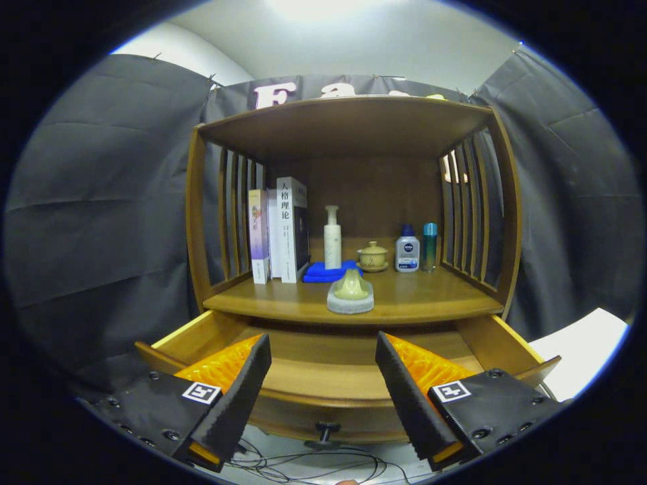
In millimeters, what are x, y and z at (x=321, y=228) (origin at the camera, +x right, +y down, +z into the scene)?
(-5, -49, 655)

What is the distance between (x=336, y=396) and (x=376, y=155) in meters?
0.648

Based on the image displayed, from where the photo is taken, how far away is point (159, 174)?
747 millimetres

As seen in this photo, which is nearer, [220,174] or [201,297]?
[201,297]

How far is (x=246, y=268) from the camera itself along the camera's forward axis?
53.2cm

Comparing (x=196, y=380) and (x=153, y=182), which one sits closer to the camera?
(x=196, y=380)

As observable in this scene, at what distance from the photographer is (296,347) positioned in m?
0.378

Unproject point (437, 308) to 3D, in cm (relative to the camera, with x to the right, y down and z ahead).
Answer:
(17.7, 11.7, 29.8)

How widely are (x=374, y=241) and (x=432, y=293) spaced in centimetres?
29.4

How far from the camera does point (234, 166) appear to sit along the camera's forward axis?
1.538 feet

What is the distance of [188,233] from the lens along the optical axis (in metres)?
0.334

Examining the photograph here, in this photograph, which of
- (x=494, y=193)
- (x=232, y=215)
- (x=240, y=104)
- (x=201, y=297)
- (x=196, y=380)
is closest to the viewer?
(x=196, y=380)

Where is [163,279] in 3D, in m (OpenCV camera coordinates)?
(-0.689, 0.171, 0.754)

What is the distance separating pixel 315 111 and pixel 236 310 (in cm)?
41.4

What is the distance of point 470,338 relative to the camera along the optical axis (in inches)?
12.33

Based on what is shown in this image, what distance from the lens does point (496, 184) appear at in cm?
81.1

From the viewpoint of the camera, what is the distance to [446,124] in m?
0.321

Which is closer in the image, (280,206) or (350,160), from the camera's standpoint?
(280,206)

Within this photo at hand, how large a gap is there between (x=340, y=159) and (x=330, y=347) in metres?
0.574

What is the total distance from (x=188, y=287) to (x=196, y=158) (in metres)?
0.773

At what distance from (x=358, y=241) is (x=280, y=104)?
0.469 m

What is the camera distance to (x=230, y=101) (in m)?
0.946

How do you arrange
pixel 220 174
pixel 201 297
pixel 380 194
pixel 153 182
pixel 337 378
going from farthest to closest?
1. pixel 153 182
2. pixel 380 194
3. pixel 220 174
4. pixel 201 297
5. pixel 337 378
